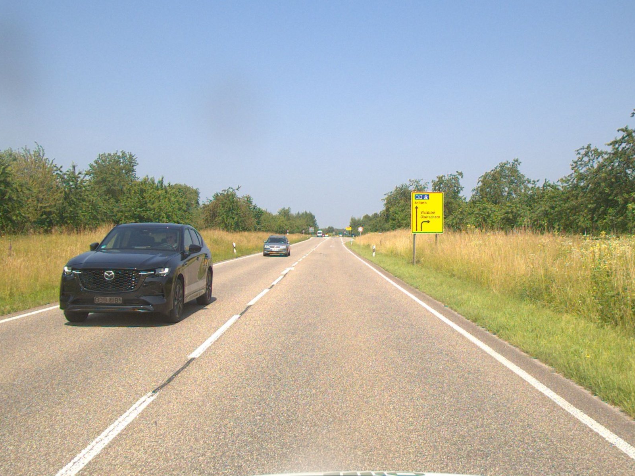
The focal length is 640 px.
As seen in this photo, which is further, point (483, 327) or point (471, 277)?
point (471, 277)

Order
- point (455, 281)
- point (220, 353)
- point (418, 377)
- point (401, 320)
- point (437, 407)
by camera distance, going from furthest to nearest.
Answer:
1. point (455, 281)
2. point (401, 320)
3. point (220, 353)
4. point (418, 377)
5. point (437, 407)

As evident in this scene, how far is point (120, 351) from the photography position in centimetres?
851

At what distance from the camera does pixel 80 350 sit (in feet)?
28.1

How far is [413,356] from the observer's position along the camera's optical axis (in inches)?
326

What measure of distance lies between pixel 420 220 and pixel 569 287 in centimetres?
2137

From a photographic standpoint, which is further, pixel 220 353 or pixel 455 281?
pixel 455 281

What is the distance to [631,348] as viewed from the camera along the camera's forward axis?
8.41 m

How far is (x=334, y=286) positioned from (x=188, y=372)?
12.4m

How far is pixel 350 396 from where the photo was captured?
6191 millimetres

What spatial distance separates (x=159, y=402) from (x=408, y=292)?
495 inches

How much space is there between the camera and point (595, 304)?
11503mm

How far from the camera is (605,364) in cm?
717

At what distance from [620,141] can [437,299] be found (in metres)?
25.4

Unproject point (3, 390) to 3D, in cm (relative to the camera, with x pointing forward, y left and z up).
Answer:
(643, 308, -144)

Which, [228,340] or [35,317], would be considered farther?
[35,317]

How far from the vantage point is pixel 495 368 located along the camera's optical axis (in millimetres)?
7591

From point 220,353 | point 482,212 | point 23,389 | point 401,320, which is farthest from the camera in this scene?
point 482,212

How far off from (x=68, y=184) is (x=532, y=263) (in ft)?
166

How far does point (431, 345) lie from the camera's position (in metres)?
9.13

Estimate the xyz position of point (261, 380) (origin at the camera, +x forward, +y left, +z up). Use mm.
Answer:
(6900, 602, -1454)

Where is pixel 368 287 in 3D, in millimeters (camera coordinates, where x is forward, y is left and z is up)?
(19287, -1556, -1423)

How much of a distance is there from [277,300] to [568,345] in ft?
27.0
